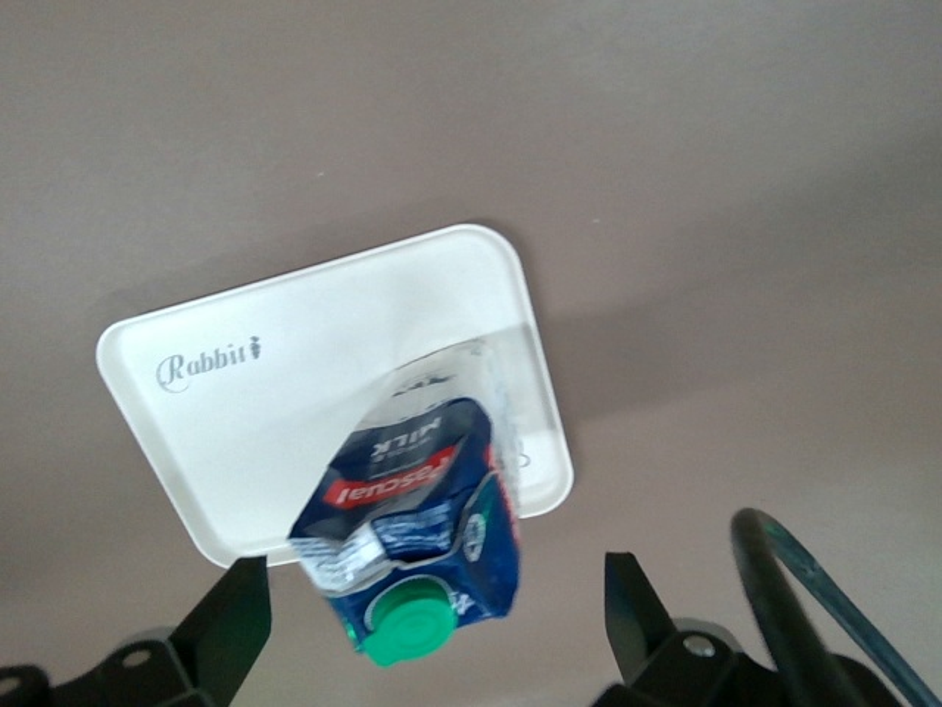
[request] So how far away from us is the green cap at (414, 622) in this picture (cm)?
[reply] That's 20.3cm.
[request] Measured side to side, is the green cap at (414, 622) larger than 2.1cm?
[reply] yep
